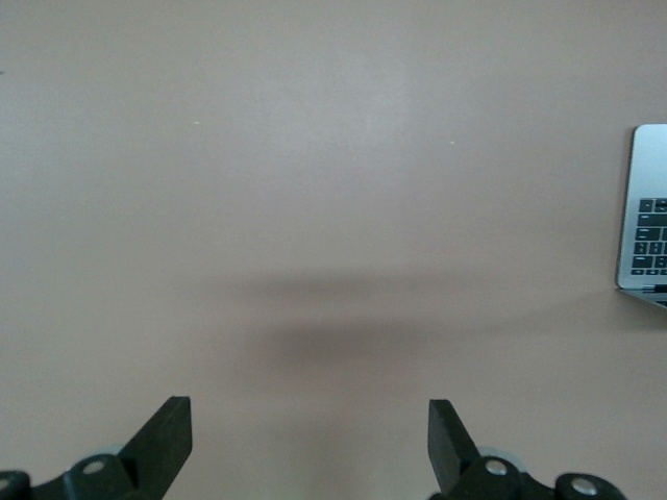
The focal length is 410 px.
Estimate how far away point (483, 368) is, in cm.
55.9
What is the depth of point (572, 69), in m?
0.49
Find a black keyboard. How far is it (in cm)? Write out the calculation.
Position in the image: (649, 260)
Opposite edges: (649, 199), (649, 275)
Apparent span = 275 - 199 = 76 px
Real span ≈ 10.0 cm
Distance = focal length * real span / apparent span = 410 * 10.0 / 76 = 53.9 cm
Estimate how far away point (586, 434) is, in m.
0.57
